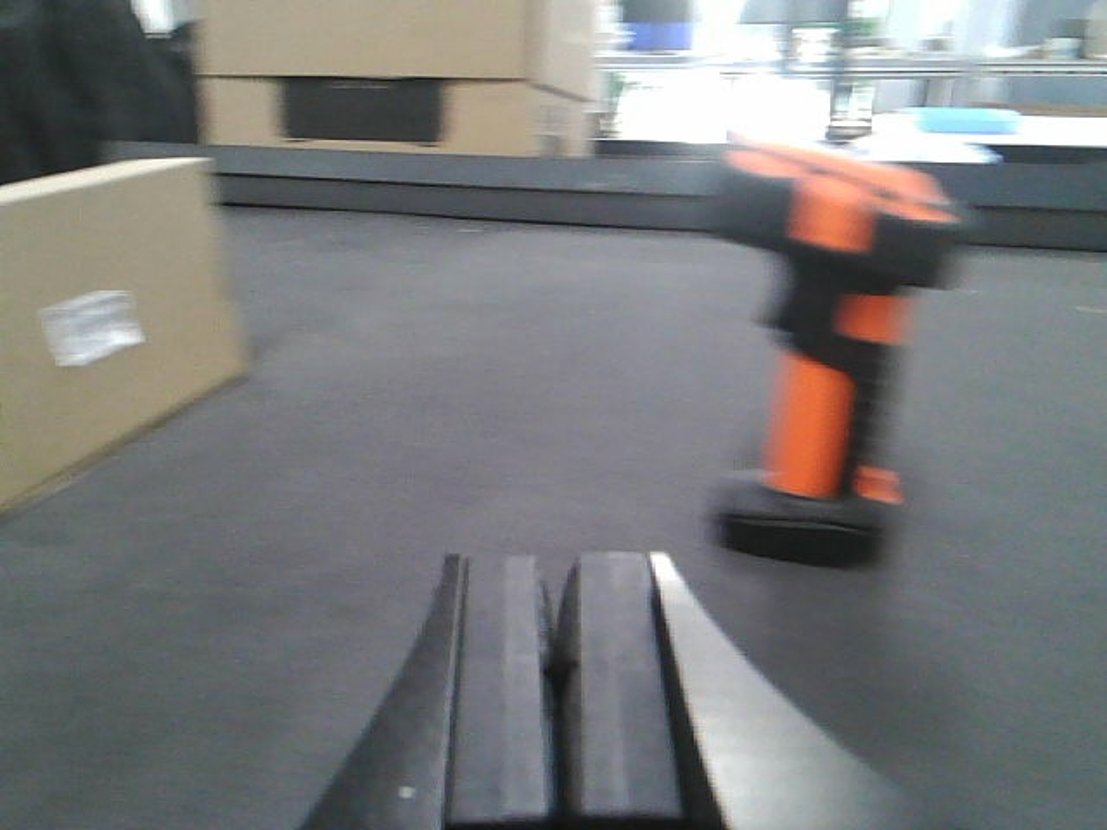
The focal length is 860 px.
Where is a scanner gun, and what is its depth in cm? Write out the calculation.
Pixel: (836, 355)
Edges: (774, 559), (854, 156)
Apparent size = √((854 - 774)² + (559 - 156)²) = 411 px
True size ≈ 17.0 cm
Depth = focal length × true size / apparent size = 860 × 17.0 / 411 = 35.6 cm
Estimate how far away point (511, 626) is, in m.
0.10
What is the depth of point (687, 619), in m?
0.10
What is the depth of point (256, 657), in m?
0.32
